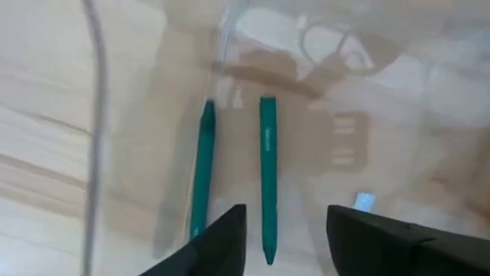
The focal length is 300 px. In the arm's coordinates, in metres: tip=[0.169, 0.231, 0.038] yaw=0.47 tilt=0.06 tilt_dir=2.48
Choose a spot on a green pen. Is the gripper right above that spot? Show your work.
Green pen: at (267, 105)
Where the gripper would land: (283, 168)
Gap right in the picture ≈ -0.009 m
Gap up in the picture ≈ 0.034 m
Picture right, in the arm's axes = (cos(yaw), sin(yaw)) = (cos(0.47), sin(0.47)) = (0.892, 0.453)
Picture up, in the arm's axes = (-sin(yaw), cos(yaw)) = (-0.453, 0.892)
Move = gap right × picture right + gap up × picture up = -0.009 × (0.892, 0.453) + 0.034 × (-0.453, 0.892) = (-0.023, 0.026) m
New position = tip + move = (0.169, 0.231) + (-0.023, 0.026) = (0.146, 0.257) m
Distance to move = √((-0.023)² + 0.026²) = 0.035 m
Lined up (within 0.02 m)? 0.035 ≥ 0.02, so no
